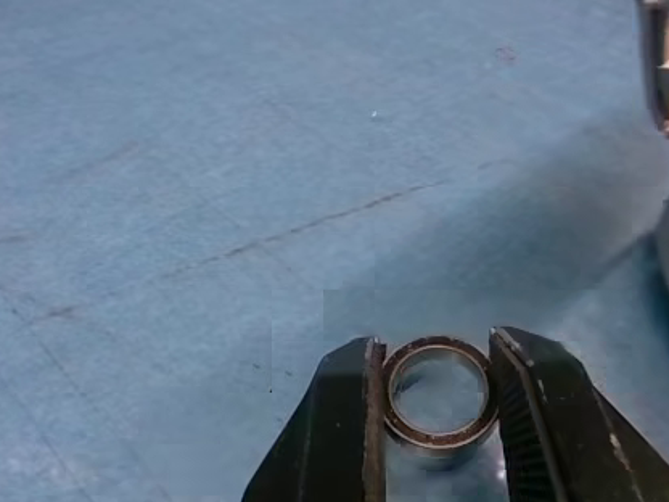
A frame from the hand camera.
[INFO] depth separation the surface at [515, 309] to the surface at [176, 139]: 0.034 m.
[INFO] the surface at [20, 69] depth from viewpoint: 0.182 m.
[INFO] depth at the surface at [50, 39]: 0.195 m.
[INFO] distance from camera to the surface at [515, 356]: 0.090 m.
[INFO] range to the surface at [214, 246]: 0.137 m.
[INFO] the surface at [201, 156] depth value: 0.160 m.
